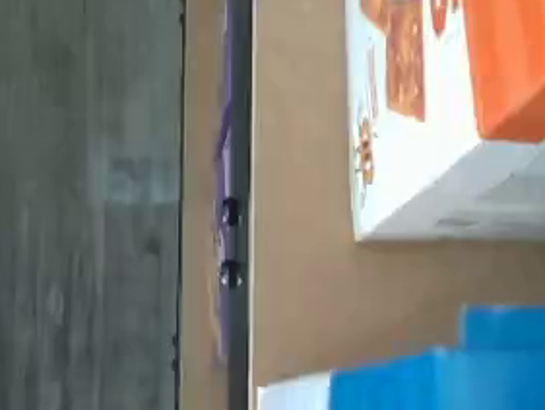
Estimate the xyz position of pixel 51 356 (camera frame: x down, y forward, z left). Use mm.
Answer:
(127, 1019, 186)

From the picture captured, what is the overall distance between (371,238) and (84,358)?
28.74 inches

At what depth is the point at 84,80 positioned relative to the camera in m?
1.067

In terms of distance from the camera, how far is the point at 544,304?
1.088ft

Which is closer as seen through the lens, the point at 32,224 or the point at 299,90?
the point at 299,90

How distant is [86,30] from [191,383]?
0.340 m

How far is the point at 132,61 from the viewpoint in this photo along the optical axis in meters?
1.075

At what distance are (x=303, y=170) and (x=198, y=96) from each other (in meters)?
0.689

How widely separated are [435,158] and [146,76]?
0.856 meters

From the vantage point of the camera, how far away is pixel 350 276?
0.329 m

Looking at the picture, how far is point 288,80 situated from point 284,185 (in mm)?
31

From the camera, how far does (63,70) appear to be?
3.499ft

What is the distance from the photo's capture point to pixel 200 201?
0.991m

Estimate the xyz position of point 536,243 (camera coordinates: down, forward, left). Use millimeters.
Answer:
(11, 332, -76)

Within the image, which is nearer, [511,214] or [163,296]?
[511,214]

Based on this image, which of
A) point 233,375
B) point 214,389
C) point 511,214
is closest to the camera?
point 511,214

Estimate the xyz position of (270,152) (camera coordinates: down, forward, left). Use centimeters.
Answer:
(-1.5, 33.5, 0.1)

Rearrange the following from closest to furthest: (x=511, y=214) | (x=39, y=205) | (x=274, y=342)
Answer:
1. (x=511, y=214)
2. (x=274, y=342)
3. (x=39, y=205)

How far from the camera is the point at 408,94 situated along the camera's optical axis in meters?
0.257

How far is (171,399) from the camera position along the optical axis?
1021 mm

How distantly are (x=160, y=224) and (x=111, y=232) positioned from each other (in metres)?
0.042

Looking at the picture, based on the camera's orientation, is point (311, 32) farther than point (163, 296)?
No

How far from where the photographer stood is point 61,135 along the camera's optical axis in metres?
1.056
